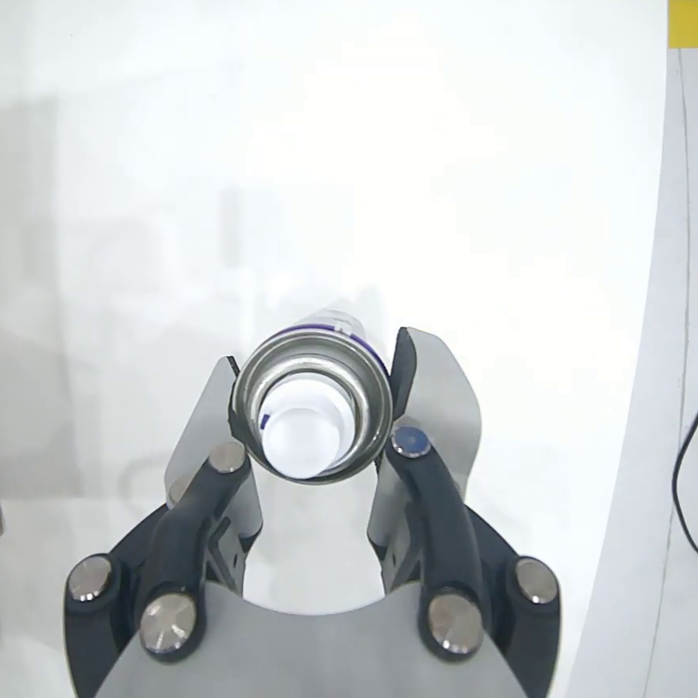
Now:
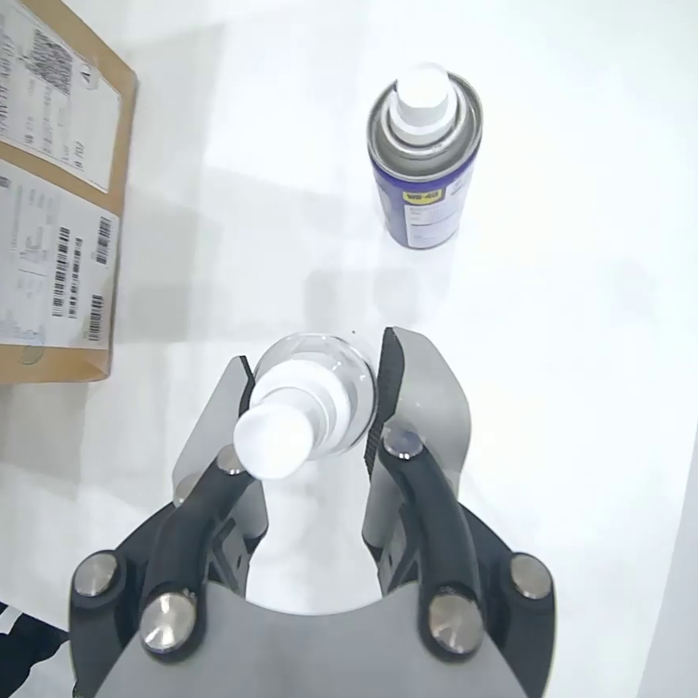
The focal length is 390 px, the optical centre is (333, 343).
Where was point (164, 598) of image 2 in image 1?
on the gripper
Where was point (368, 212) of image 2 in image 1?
hidden
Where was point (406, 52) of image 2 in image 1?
[299, 156]
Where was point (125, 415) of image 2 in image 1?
[33, 573]
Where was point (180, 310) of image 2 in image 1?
[69, 467]
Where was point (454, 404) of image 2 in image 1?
moved
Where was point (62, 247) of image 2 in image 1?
out of view
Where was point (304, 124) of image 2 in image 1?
[182, 249]
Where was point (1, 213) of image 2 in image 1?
out of view
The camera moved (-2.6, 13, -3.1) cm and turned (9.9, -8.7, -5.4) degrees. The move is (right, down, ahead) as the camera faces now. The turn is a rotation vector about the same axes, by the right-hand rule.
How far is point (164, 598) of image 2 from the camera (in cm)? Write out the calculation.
Match in image 1: it moves with the camera, so can't triangulate
Estimated depth ≈ 6.0 cm
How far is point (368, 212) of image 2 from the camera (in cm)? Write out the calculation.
Match in image 1: hidden, so can't triangulate
Estimated depth ≈ 24.8 cm
